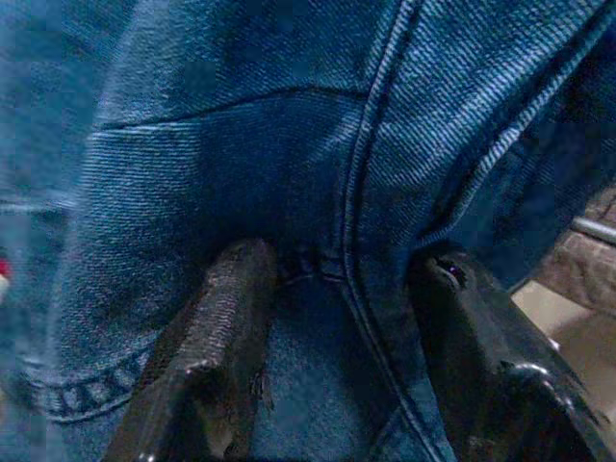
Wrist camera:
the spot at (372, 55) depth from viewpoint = 0.074 meters
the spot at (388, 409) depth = 0.105 meters
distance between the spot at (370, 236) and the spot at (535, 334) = 0.039 meters
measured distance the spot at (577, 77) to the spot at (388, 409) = 0.088 meters
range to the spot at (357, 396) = 0.105 meters
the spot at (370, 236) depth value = 0.092 meters
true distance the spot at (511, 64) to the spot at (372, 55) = 0.025 meters
